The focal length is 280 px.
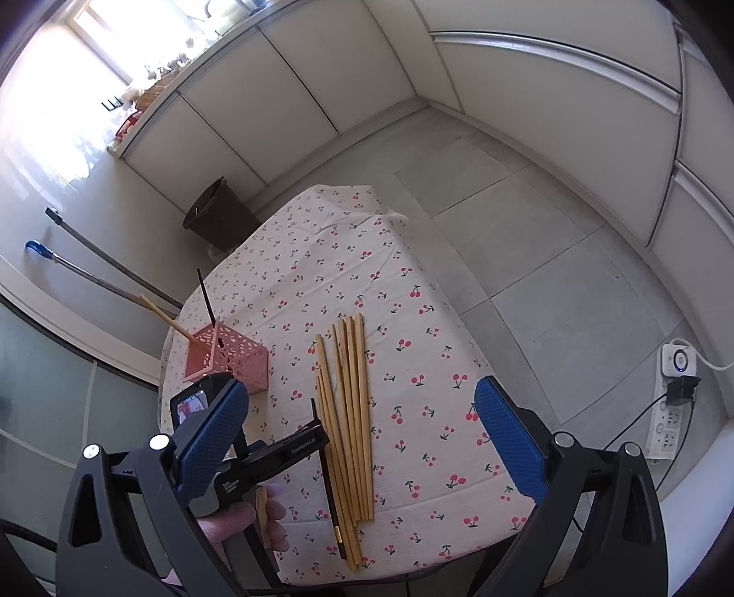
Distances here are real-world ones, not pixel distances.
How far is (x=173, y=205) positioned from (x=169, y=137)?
13.52 inches

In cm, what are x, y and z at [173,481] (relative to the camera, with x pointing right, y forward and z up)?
(-5.1, 5.2, -4.8)

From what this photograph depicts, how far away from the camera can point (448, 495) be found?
204mm

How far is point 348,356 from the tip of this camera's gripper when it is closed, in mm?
203

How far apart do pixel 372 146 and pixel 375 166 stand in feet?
0.609

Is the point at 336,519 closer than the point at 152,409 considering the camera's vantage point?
Yes

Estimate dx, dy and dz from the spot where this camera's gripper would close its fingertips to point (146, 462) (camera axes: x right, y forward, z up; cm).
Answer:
(-6.1, -7.8, -0.8)

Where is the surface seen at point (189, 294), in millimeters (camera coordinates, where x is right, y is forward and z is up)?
(-676, 959, 37)

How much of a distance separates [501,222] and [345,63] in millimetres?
890

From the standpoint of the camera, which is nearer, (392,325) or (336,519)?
(336,519)

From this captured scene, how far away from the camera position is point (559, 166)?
0.494 metres

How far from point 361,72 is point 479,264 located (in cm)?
94.0

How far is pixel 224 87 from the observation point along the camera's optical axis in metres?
0.763

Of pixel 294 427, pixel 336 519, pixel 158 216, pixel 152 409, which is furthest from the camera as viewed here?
pixel 158 216

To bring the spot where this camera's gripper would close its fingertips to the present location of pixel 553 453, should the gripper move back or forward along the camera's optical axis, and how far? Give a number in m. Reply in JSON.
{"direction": "back", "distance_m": 0.071}

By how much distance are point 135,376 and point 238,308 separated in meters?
0.356

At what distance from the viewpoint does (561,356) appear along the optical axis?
16.55 inches

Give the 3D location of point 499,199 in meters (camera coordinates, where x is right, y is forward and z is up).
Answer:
(0.360, 0.646, 0.272)

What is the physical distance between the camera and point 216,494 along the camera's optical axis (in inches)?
5.54

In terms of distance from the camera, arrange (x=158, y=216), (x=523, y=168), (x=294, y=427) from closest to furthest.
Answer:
(x=294, y=427) < (x=523, y=168) < (x=158, y=216)

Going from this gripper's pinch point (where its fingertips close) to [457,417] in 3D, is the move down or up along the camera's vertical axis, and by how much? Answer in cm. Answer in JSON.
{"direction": "down", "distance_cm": 6.9}

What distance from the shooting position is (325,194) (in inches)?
21.29

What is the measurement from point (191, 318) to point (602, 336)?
878mm

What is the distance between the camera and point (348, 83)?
904 millimetres

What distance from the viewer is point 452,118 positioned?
0.934 metres

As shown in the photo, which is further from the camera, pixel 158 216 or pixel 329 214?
pixel 158 216

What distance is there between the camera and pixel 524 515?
0.161m
